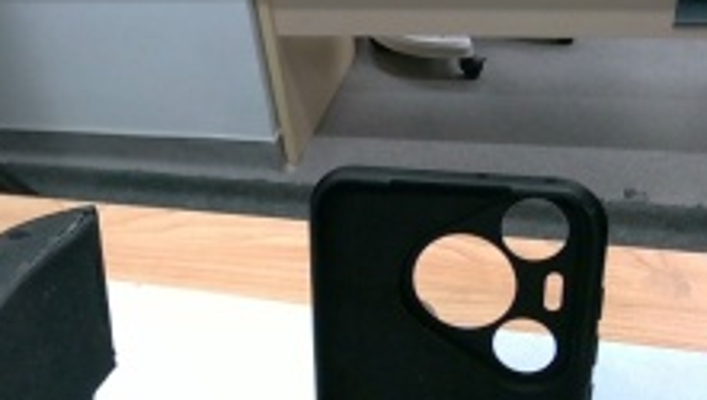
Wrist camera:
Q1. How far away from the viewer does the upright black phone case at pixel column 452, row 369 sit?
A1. Approx. 0.201 m

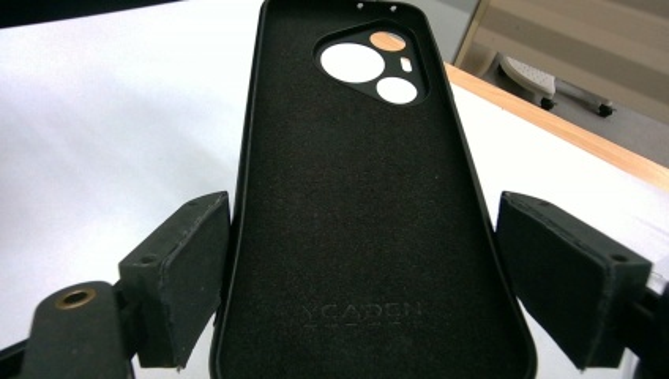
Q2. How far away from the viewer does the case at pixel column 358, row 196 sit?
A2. Approx. 0.105 m

